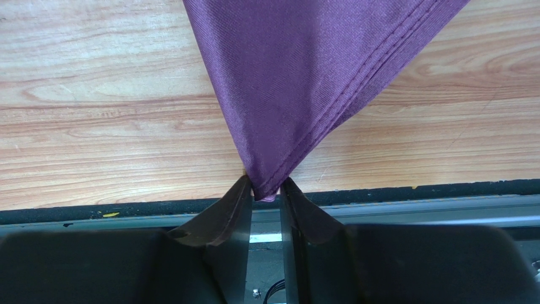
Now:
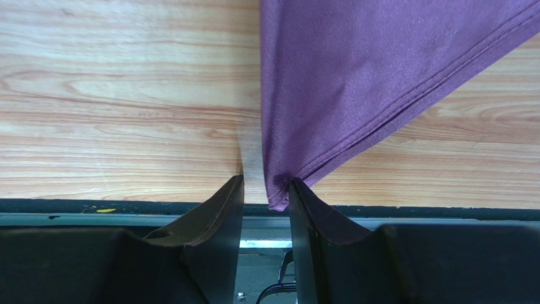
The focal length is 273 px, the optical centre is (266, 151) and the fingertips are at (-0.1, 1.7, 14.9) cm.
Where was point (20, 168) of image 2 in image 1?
[14, 180]
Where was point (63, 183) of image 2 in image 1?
[55, 191]
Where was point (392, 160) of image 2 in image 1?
[386, 134]
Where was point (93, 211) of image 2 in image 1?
[100, 216]
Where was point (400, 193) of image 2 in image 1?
[408, 170]
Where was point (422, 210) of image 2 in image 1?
[445, 189]
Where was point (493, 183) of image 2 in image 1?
[524, 149]
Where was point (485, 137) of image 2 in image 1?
[499, 93]
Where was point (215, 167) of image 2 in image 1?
[194, 161]
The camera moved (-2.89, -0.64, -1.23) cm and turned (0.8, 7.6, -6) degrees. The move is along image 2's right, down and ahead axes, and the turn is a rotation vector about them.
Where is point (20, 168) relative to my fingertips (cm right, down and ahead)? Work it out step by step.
Same point in image 1: (14, 180)
Lens distortion: small
With the camera's turn undone = (14, 180) rotated by (-0.8, -7.6, 6) degrees = (-65, 156)
Parallax in x = -65 − 20 = -85 px
Pixels from centre = -65 − 266 = -331 px
Depth = (focal length × move right − pixels from centre × move ahead) ÷ parallax = (273 × (-2.89) − (-331) × (-1.23)) ÷ (-85) = (-788.97 − 407.13) ÷ (-85) = -1196.1 ÷ (-85) = 14.1 cm
Right of the camera ≈ -12.9 cm
Down from the camera ≈ 0.9 cm
From the fingertips = (right, down, depth) − fingertips = (-12.9, 0.9, 14.1) − (-0.1, 1.7, 14.9) = (-12.8, -0.8, -0.8) cm
Would the fingertips close on that exact spot? no
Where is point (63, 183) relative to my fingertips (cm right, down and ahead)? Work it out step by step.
Same point in image 1: (55, 191)
Lens distortion: small
With the camera's turn undone = (55, 191) rotated by (-0.8, -7.6, 6) degrees = (-14, 173)
Parallax in x = -14 − 63 = -77 px
Pixels from centre = -14 − 266 = -280 px
Depth = (focal length × move right − pixels from centre × move ahead) ÷ parallax = (273 × (-2.89) − (-280) × (-1.23)) ÷ (-77) = (-788.97 − 344.4) ÷ (-77) = -1133.37 ÷ (-77) = 14.7 cm
Right of the camera ≈ -11.1 cm
Down from the camera ≈ 1.7 cm
From the fingertips = (right, down, depth) − fingertips = (-11.1, 1.7, 14.7) − (-0.1, 1.7, 14.9) = (-11.0, 0.0, -0.2) cm
Would the fingertips close on that exact spot? no
